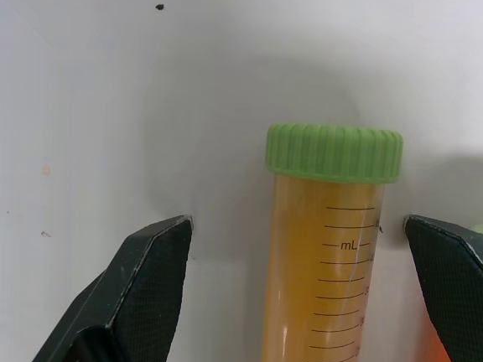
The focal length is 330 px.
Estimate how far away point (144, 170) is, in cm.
10.2
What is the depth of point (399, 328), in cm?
10.4
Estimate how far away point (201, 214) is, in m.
0.103
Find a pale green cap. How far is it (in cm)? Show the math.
Position in the image: (321, 152)
Edge pixels: (266, 148), (400, 158)
Size in the image = √((400 - 266)² + (158 - 148)²) = 134 px
True size ≈ 3.4 cm
Depth = focal length · true size / size in the image = 330 · 3.4 / 134 = 8.4 cm
